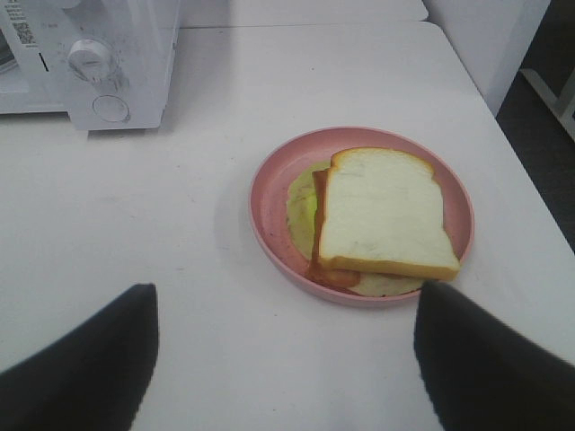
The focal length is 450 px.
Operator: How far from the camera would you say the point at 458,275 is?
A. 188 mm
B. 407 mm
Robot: B.
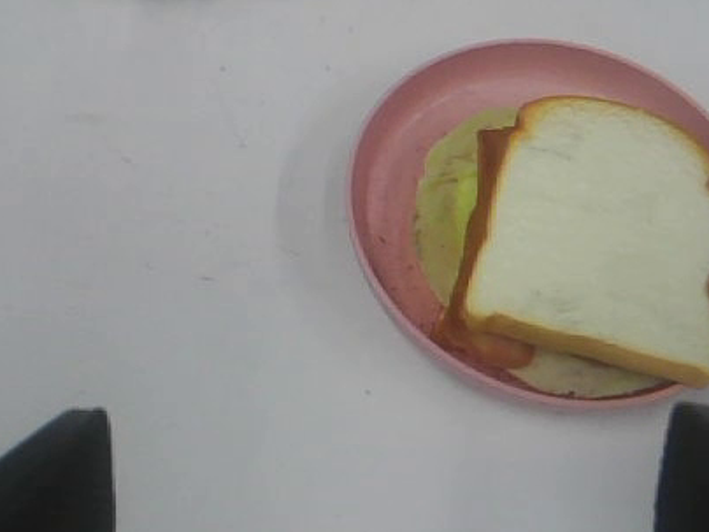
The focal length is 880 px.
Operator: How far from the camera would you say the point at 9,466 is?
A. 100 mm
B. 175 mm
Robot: A.
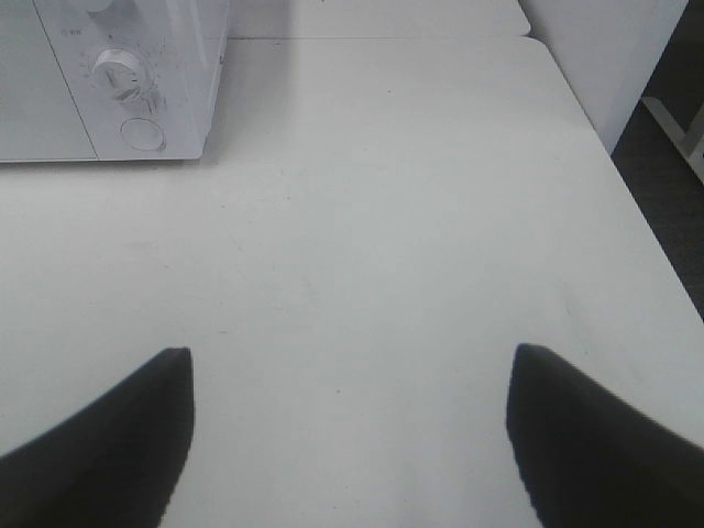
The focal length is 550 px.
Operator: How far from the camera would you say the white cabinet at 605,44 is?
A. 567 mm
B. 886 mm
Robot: A.
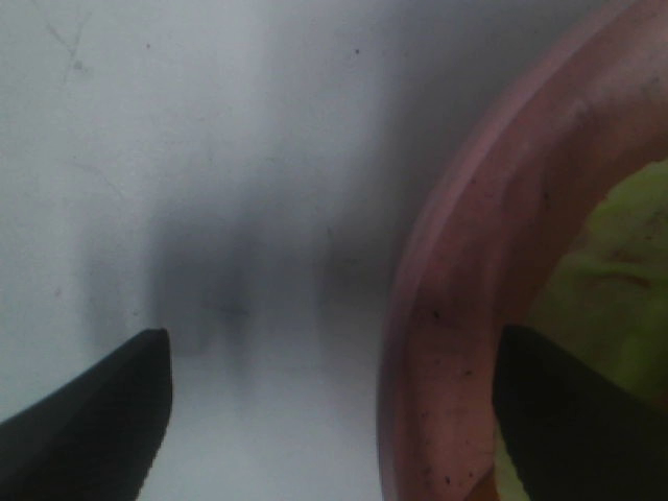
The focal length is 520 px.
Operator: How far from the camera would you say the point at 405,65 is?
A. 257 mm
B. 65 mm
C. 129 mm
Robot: C.
